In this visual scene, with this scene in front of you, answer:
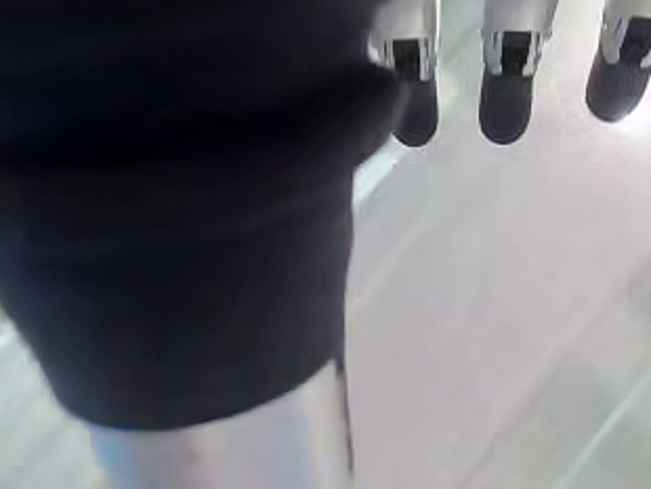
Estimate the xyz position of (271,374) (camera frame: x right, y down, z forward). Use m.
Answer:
(-0.005, 0.013, 0.063)

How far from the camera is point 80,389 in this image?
0.200 feet

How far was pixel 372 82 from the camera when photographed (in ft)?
0.177

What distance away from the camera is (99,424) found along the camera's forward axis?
0.205ft

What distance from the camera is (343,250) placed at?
6.6 centimetres

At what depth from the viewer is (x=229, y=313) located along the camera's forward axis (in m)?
0.058

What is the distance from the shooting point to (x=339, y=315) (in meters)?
0.074

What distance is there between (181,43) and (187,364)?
28 mm

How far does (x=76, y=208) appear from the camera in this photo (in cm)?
5.0

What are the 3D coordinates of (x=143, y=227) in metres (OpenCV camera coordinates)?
(-0.013, -0.001, 0.050)

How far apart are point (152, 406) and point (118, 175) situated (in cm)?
2.3

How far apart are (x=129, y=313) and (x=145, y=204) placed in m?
0.011

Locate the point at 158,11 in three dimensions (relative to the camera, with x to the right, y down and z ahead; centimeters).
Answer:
(-1.1, -1.5, 4.5)

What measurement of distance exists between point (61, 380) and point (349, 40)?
4.0cm

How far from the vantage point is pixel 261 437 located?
2.54 inches

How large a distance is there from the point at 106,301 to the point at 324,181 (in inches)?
0.81

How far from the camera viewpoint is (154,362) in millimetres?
59
